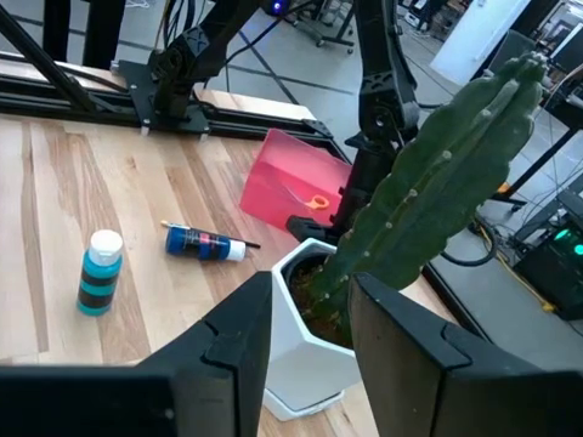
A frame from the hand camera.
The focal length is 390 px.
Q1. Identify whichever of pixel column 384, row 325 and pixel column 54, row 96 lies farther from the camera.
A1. pixel column 54, row 96

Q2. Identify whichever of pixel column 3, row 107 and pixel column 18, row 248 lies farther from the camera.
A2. pixel column 3, row 107

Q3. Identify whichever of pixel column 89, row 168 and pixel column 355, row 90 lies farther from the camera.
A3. pixel column 355, row 90

